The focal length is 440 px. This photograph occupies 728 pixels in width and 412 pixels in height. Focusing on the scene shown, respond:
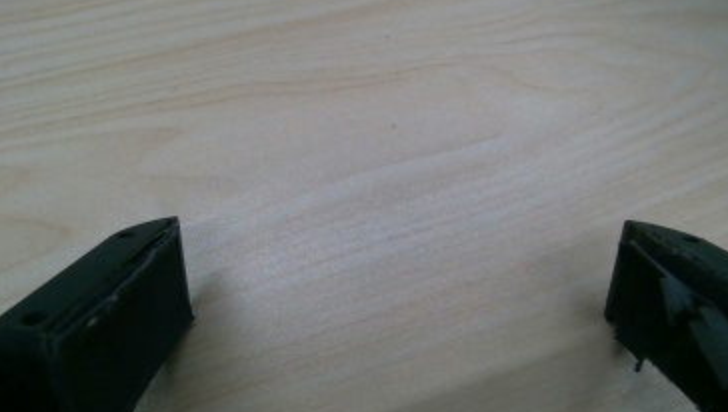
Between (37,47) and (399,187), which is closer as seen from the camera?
(399,187)

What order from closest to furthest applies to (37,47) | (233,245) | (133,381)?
(133,381) → (233,245) → (37,47)

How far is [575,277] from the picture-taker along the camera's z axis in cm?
11.0

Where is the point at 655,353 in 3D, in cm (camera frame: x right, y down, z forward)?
(5.2, 2.6, 7.8)

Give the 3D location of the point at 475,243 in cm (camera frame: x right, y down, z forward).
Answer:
(2.9, 1.0, 11.4)

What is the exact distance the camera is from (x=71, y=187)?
4.70 inches

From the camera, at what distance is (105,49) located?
0.142 metres

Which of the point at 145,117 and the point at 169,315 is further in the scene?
the point at 145,117

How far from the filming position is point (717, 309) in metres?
0.066

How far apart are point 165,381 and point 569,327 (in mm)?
96

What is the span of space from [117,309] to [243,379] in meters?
0.041

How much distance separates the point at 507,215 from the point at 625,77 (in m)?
0.067

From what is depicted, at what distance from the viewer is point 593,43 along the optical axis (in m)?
0.146

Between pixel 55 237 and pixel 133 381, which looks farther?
pixel 55 237

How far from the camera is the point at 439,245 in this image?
0.371 feet

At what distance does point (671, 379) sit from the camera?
74 millimetres

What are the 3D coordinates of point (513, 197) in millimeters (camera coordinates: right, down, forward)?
(41, -2, 120)

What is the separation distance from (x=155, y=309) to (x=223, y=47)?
3.84 inches

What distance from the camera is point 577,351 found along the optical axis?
102mm

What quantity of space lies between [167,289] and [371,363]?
4.8cm

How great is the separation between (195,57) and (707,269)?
143mm

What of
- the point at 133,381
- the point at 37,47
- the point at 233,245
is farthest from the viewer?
the point at 37,47

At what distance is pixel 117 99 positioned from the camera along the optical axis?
13.3cm
